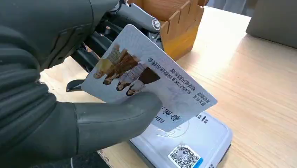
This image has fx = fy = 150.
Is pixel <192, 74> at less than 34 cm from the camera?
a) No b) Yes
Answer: b) Yes
